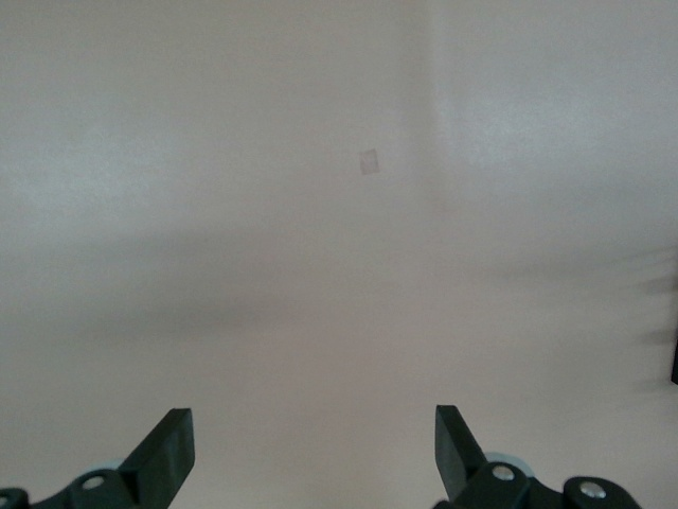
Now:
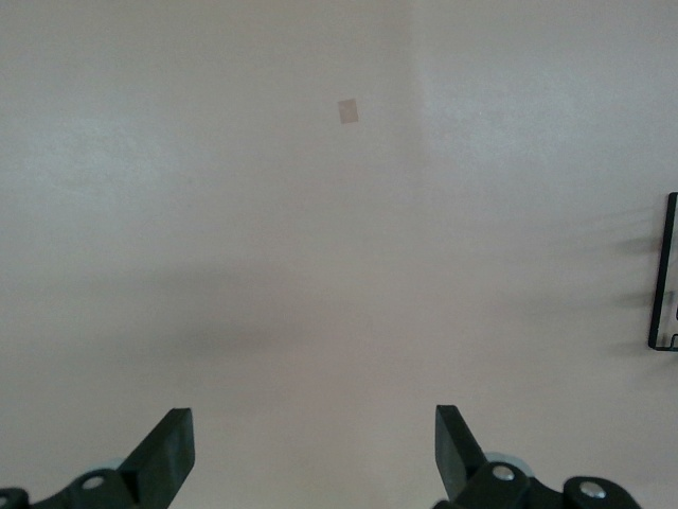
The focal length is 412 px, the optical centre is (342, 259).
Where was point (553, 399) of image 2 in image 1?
[577, 434]
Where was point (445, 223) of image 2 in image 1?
[469, 270]
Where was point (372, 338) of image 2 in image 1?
[397, 385]
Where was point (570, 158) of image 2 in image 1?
[594, 201]
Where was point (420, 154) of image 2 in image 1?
[443, 202]
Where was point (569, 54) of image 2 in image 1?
[593, 97]
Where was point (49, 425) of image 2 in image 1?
hidden
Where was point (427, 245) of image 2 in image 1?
[451, 292]
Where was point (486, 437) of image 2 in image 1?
hidden
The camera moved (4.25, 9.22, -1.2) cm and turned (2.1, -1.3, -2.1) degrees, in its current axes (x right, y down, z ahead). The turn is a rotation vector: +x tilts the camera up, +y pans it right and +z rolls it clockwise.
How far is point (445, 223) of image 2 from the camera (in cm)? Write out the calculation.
Match in image 1: (469, 270)
Lens distortion: small
With the camera's turn undone = (469, 270) rotated by (-2.1, 1.3, 2.1) degrees = (479, 290)
Disparity in y = 290 - 223 = 67 px
Pixels from centre = 290 - 259 = 31 px
Depth = (focal length * move down - pixels from centre * move ahead) / disparity = (412 * 9.22 - 31 * (-1.2)) / 67 = (3798.64 - (-37.2)) / 67 = 3835.84 / 67 = 57.3 cm
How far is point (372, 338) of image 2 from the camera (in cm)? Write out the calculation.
Match in image 1: (397, 385)
Lens distortion: small
With the camera's turn undone = (397, 385) rotated by (-2.1, 1.3, 2.1) degrees = (402, 404)
Disparity in y = 404 - 338 = 66 px
Pixels from centre = 404 - 259 = 145 px
Depth = (focal length * move down - pixels from centre * move ahead) / disparity = (412 * 9.22 - 145 * (-1.2)) / 66 = (3798.64 - (-174)) / 66 = 3972.64 / 66 = 60.2 cm
